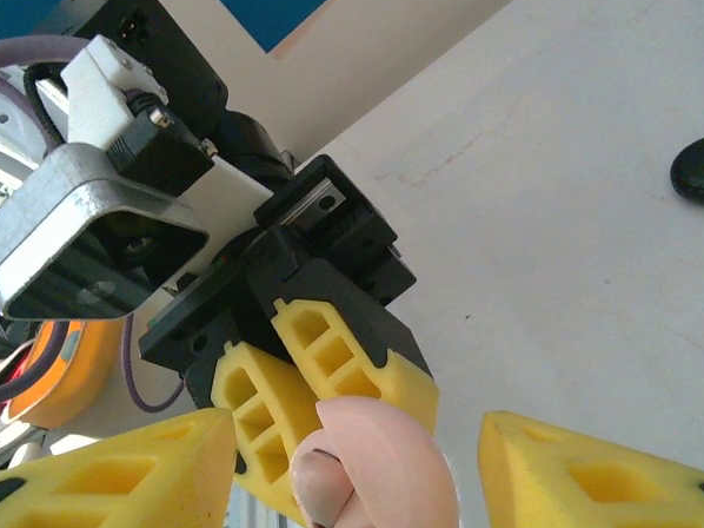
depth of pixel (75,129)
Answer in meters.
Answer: 0.117 meters
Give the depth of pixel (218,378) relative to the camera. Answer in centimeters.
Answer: 14.4 centimeters
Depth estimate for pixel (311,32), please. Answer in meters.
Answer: 0.614 meters
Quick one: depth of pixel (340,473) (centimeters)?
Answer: 11.0 centimeters
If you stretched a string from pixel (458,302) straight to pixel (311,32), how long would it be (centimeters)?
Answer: 44.4 centimeters
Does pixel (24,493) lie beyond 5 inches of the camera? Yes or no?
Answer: No
